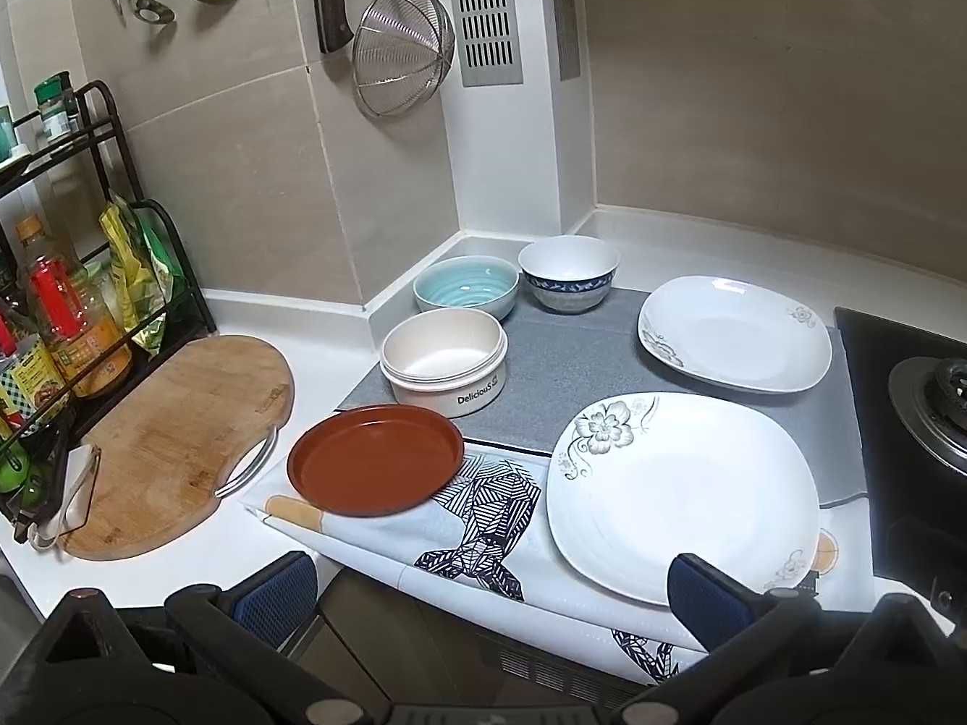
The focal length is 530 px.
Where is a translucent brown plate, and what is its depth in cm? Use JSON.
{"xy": [366, 461], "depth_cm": 44.4}
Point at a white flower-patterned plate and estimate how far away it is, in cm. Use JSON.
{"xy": [652, 477], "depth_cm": 40.9}
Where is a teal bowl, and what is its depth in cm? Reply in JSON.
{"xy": [483, 284], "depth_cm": 63.0}
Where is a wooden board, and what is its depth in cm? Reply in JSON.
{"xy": [174, 441], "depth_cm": 49.1}
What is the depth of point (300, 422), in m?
0.517
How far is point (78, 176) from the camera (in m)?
0.552
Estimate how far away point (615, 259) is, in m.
0.588
